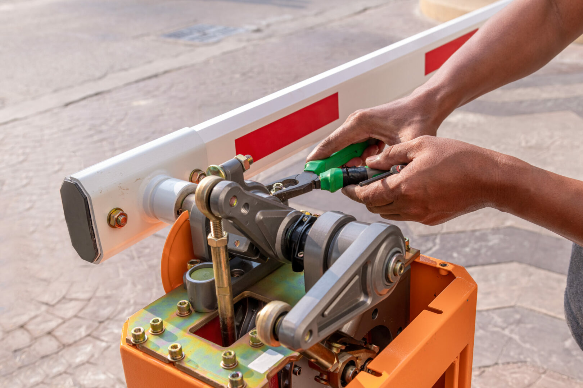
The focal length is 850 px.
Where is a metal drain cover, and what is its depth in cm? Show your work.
Position in the image: (203, 33)
Endpoints: (162, 35), (244, 30)
Size in pixels = √((244 - 162)² + (35 - 30)²) = 82 px
True size ≈ 40.2 cm
Depth = focal length · true size / size in pixels = 850 · 40.2 / 82 = 416.7 cm
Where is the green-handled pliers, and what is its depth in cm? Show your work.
Position in the image: (325, 174)
Endpoints: (271, 191), (386, 171)
Size in pixels = √((386 - 271)² + (191 - 171)²) = 117 px
True size ≈ 13.1 cm
Depth = focal length · true size / size in pixels = 850 · 13.1 / 117 = 95.2 cm
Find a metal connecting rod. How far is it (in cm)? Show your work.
Position in the image: (218, 261)
Endpoints: (206, 177), (231, 343)
Size in pixels = √((231 - 206)² + (343 - 177)²) = 168 px
True size ≈ 15.3 cm
Depth = focal length · true size / size in pixels = 850 · 15.3 / 168 = 77.4 cm
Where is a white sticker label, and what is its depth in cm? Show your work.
Position in the image: (265, 361)
Endpoints: (251, 368), (280, 354)
Size in pixels = √((280 - 251)² + (368 - 354)²) = 32 px
True size ≈ 2.9 cm
Depth = focal length · true size / size in pixels = 850 · 2.9 / 32 = 77.0 cm
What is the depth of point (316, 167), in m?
0.988
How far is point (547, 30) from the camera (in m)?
1.151
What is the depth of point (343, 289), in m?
0.743
